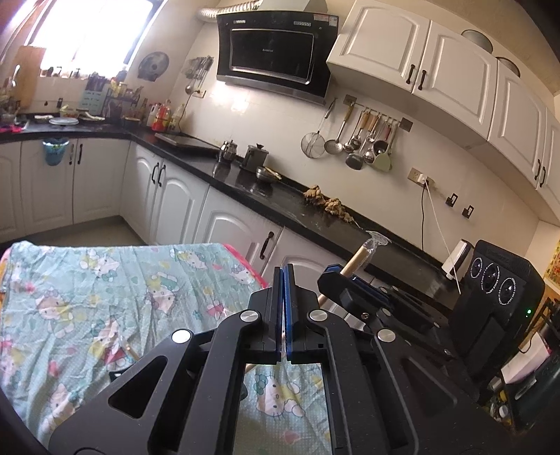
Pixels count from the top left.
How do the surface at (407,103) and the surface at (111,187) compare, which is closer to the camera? surface at (407,103)
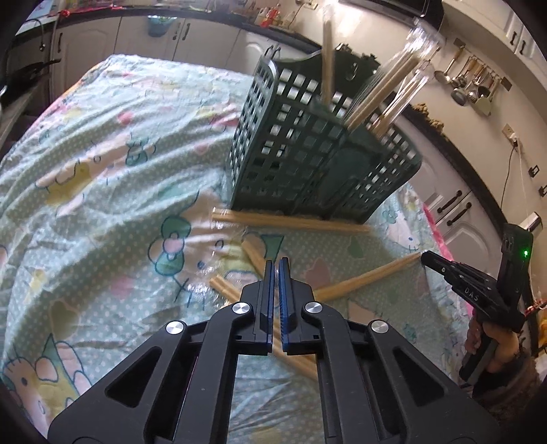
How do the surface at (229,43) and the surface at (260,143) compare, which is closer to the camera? surface at (260,143)
